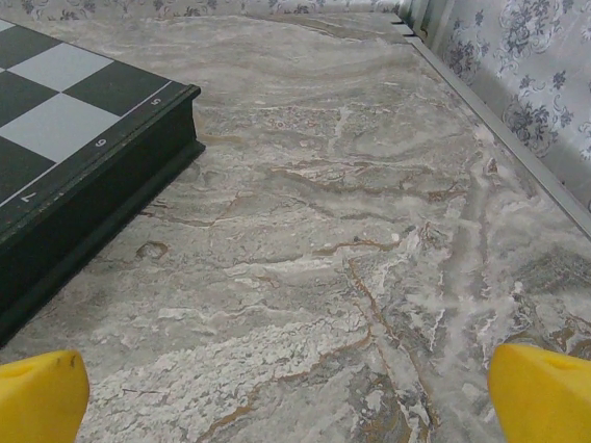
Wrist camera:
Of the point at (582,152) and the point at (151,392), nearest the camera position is the point at (151,392).
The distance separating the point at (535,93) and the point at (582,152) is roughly 2.7 inches.
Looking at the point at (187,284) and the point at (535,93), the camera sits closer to the point at (187,284).
